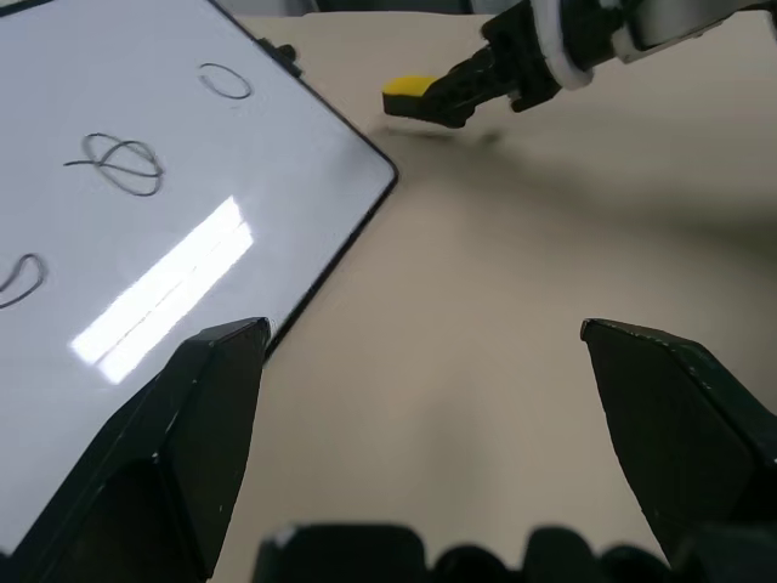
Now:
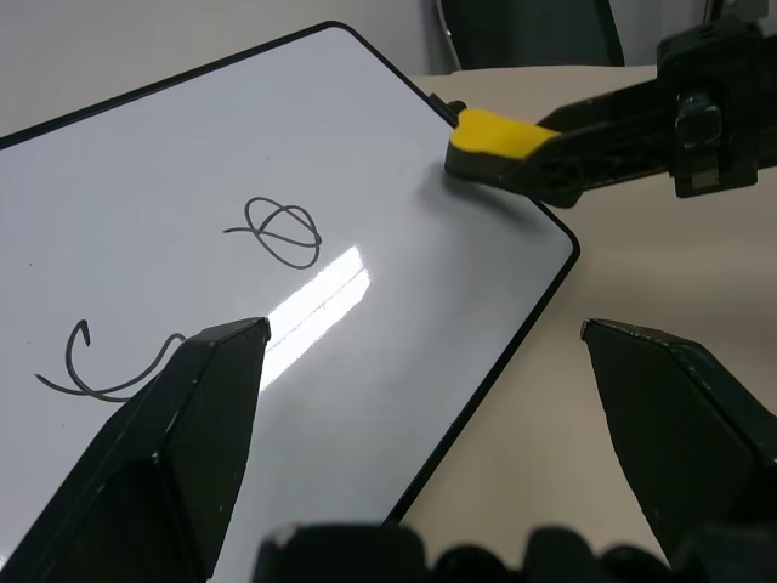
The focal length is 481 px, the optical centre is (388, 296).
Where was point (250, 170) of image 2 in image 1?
[85, 108]
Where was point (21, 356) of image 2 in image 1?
out of view
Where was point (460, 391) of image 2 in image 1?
[294, 291]
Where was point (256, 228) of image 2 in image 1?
[97, 161]
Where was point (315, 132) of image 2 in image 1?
[148, 73]
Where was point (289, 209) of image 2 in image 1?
[129, 144]
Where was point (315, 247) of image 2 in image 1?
[157, 177]
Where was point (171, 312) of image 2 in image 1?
[19, 236]
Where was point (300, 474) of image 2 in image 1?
[157, 360]
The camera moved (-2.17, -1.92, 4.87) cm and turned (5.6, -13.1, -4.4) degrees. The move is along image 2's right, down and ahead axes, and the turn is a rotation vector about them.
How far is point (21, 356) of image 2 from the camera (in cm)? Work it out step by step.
In image 1: out of view, so can't triangulate
Depth ≈ 14.6 cm
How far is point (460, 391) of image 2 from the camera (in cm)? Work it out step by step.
In image 1: (294, 291)
Lens distortion: small
Without the rotation = (294, 291) rotated by (-5.6, 13.1, 4.4) degrees = (404, 335)
Shift in x = 404 − 460 = -56 px
Pixels from centre = 404 − 388 = 16 px
Depth = (focal length × move right − pixels from centre × move ahead) / shift = (481 × (-2.17) − 16 × 4.87) / (-56) = (-1043.77 − 77.92) / (-56) = -1121.69 / (-56) = 20.0 cm
